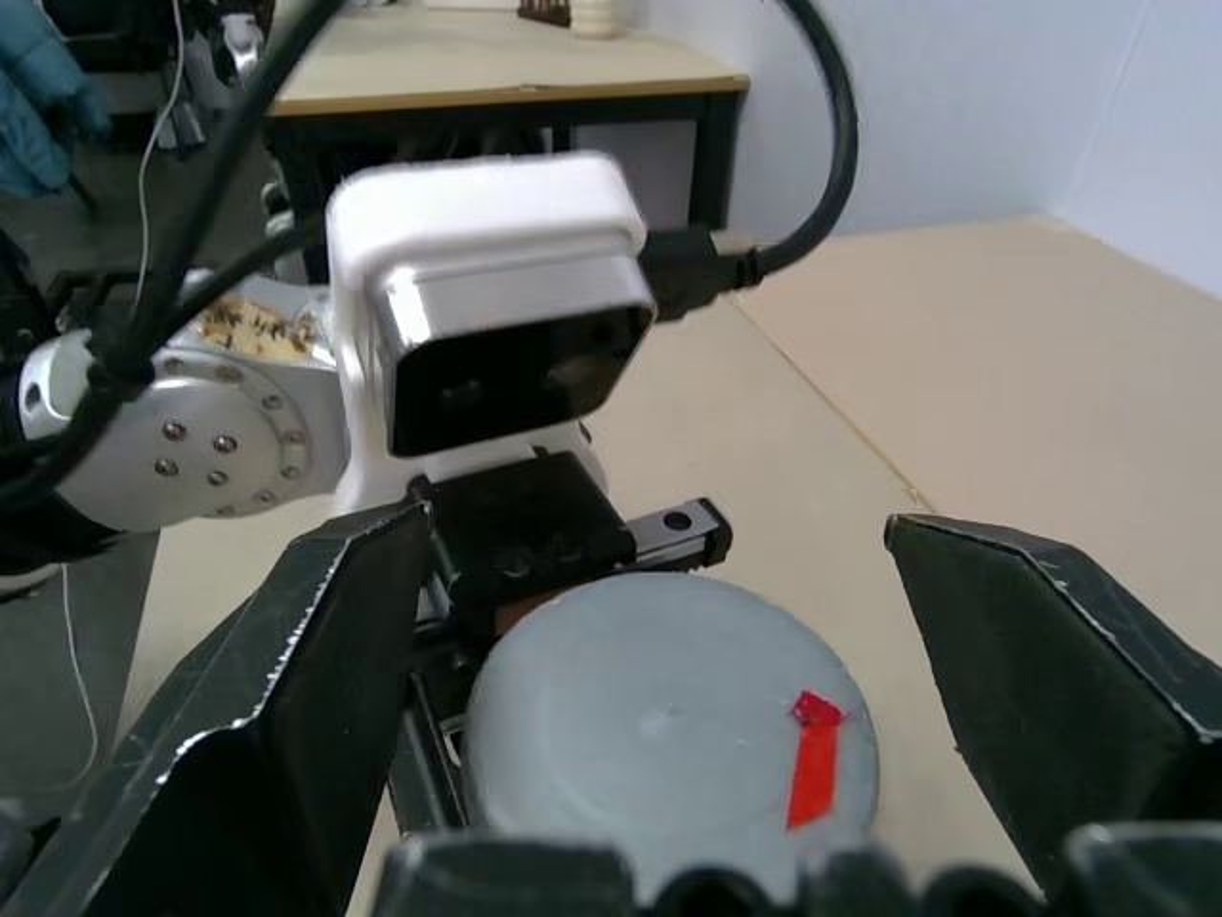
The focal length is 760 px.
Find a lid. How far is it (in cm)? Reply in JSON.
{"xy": [669, 736], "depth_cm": 9.0}
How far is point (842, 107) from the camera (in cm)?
13.9
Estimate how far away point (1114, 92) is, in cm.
67.5
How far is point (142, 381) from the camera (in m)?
0.148
